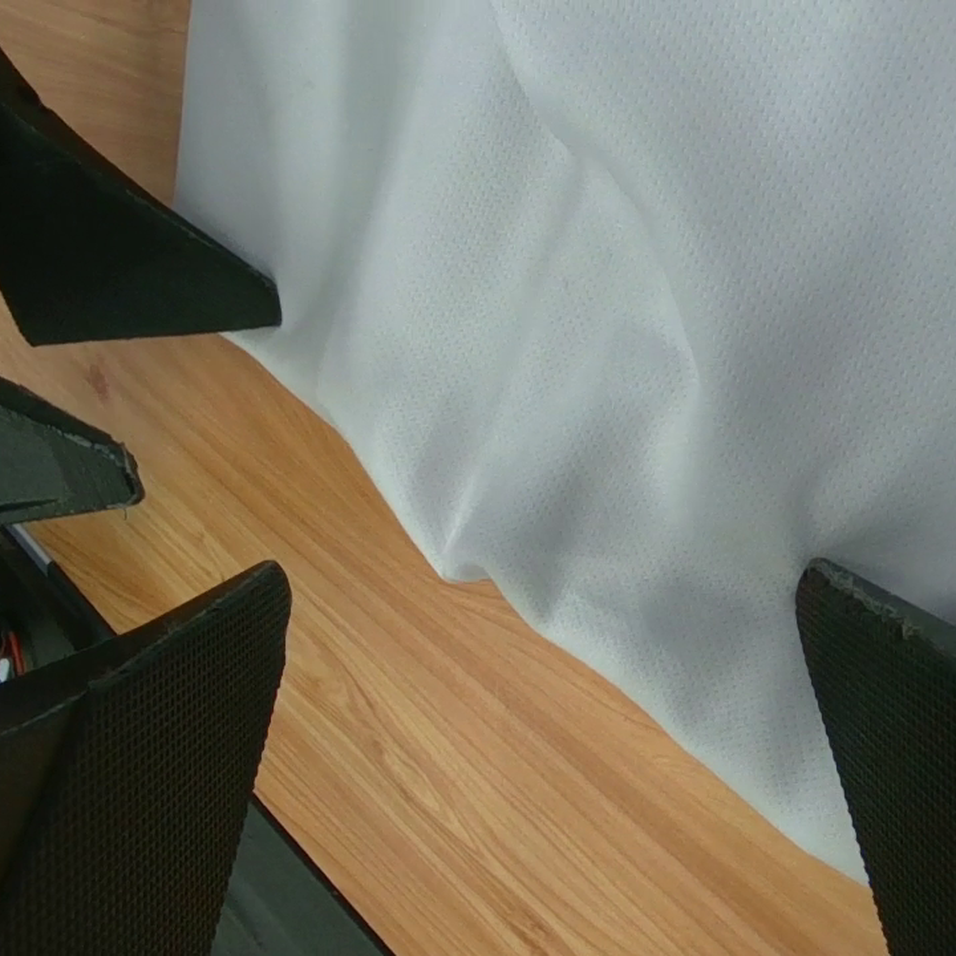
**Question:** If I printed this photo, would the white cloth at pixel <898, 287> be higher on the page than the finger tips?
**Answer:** yes

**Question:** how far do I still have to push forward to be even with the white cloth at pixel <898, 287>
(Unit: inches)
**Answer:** about 0.8 in

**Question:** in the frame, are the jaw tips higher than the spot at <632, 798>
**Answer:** yes

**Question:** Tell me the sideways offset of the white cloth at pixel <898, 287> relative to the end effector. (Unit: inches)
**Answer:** right by 2.0 in

